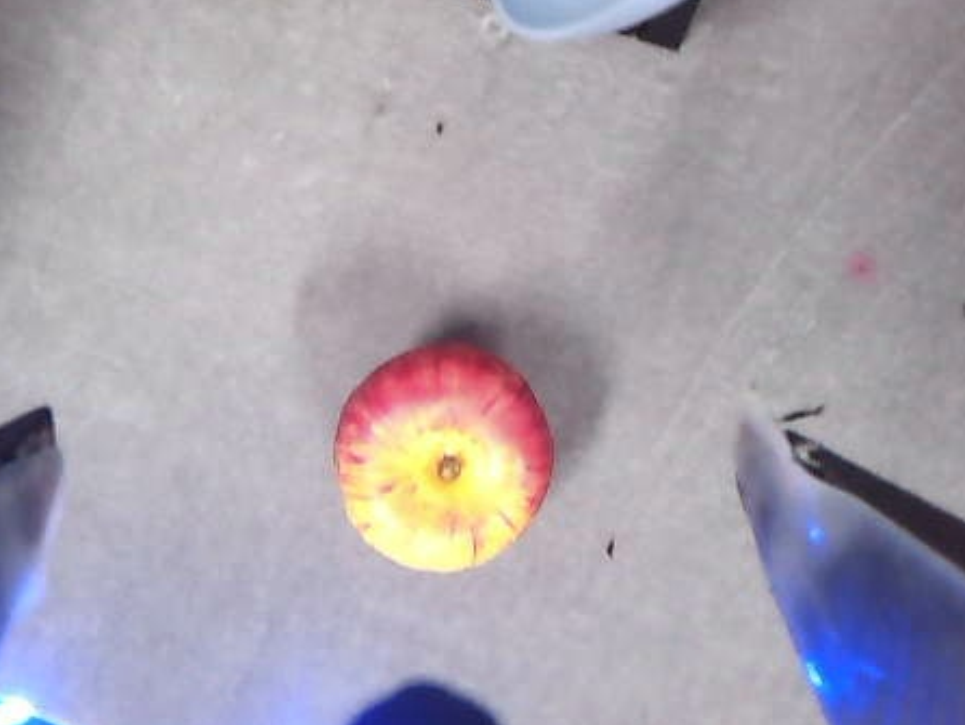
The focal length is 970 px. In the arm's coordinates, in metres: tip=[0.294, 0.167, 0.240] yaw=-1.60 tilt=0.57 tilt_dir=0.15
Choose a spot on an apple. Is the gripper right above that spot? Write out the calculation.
Apple: pixel (442, 440)
Spot straight below the gripper: (463, 436)
Offset right in the image ≈ -0.006 m
Offset up in the image ≈ -0.001 m
Image right, in the arm's axes = (cos(yaw), sin(yaw)) = (cos(-1.60), sin(-1.60)) = (-0.029, -1.000)
Image up, in the arm's axes = (-sin(yaw), cos(yaw)) = (1.000, -0.029)
Move = offset right * image right + offset up * image up = -0.006 * (-0.029, -1.000) + (-0.001) * (1.000, -0.029) = (-0.001, 0.006) m
Goal = tip + move = (0.294, 0.167) + (-0.001, 0.006) = (0.293, 0.173) m
Length of the move = sqrt((-0.001)^2 + 0.006^2) = 0.006 m
Lined up (within 0.02 m)? 0.006 < 0.02, so yes
